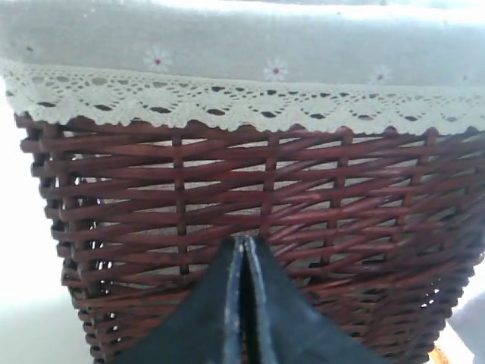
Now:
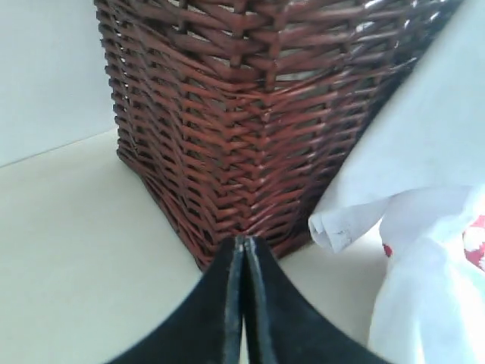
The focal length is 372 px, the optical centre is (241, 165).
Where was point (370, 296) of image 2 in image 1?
hidden
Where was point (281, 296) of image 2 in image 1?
on the gripper
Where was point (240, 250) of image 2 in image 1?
on the gripper
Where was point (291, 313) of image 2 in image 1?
on the gripper
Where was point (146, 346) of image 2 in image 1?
on the gripper
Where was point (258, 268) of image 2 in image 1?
on the gripper
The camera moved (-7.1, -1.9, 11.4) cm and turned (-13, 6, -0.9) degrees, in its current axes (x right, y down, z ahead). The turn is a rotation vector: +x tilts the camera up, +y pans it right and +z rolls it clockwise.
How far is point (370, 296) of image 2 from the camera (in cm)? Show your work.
Match in image 1: hidden, so can't triangulate
Depth: about 35.6 cm
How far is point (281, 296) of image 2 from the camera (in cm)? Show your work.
Match in image 1: it moves with the camera, so can't triangulate
Depth: about 8.2 cm
